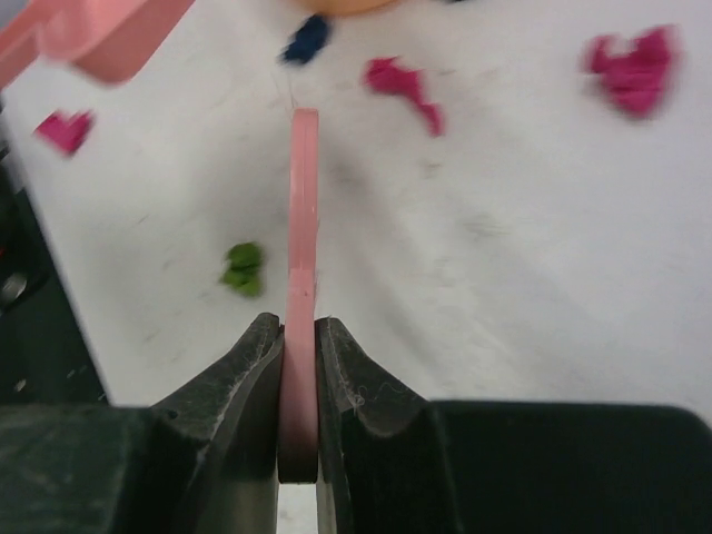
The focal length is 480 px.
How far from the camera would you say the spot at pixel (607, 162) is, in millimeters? 380mm.
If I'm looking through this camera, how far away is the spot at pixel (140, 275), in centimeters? 45.3cm.
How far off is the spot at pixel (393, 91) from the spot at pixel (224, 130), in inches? 6.8in.
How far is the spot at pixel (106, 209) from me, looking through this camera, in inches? 19.2in.
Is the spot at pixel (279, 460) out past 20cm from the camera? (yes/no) No.
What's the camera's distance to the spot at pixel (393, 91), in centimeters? 44.4cm.
